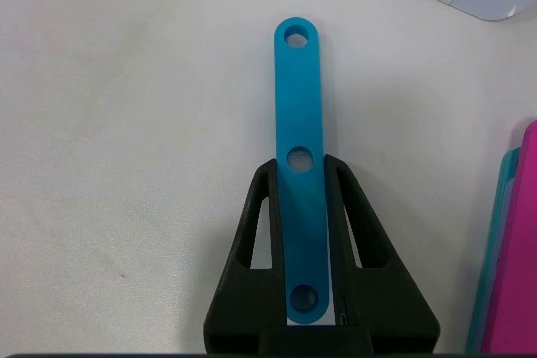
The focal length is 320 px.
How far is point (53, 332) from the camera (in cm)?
11.8
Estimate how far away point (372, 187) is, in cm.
12.8
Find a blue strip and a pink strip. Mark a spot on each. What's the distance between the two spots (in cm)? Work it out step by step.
Blue strip: pixel (298, 87), depth: about 12.5 cm
Pink strip: pixel (519, 327), depth: about 10.9 cm
Offset in the image plane: about 11.3 cm
Depth offset = 12.5 - 10.9 = 1.6 cm
Straight-line distance = sqrt(offset in the image plane^2 + depth offset^2) = sqrt(11.3^2 + 1.6^2) = 11.4 cm
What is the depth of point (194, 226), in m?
0.125
